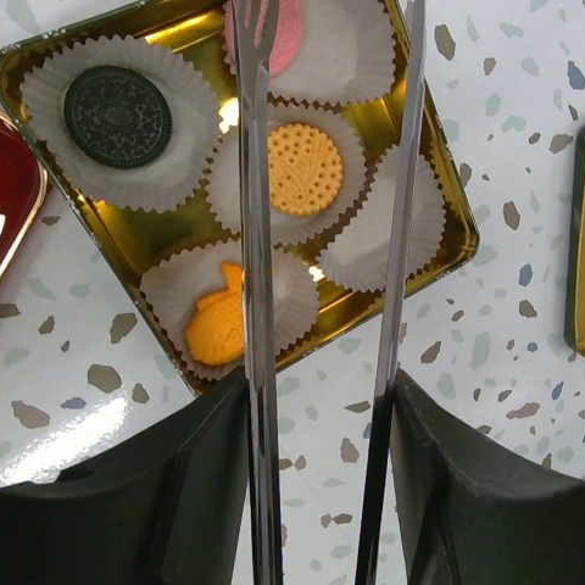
Which side of the dark cookie @ (117, 116) is the midpoint between the pink cookie @ (284, 32) and the dark cookie @ (117, 116), left or right?
right
If the camera pans right, does the gold tin @ (131, 233) leave the frame earlier or later than whatever is at the centre right now?
earlier
If the wrist rolled 180 degrees so the camera is upside down, would the dark cookie @ (117, 116) show up to the left or right of the pink cookie @ (284, 32)?
right
